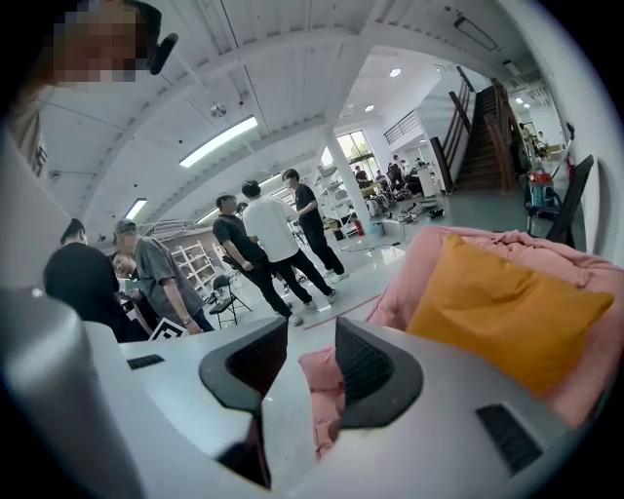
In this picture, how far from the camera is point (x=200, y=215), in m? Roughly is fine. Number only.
4.2

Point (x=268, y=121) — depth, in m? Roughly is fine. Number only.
2.1

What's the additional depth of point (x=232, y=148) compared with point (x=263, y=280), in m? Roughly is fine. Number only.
0.8

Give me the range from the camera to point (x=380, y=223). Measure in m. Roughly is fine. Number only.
2.8

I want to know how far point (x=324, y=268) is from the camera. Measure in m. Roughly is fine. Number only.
2.6

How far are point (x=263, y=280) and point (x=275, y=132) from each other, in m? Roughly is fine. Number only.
2.9

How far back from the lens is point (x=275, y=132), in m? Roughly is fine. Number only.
2.5

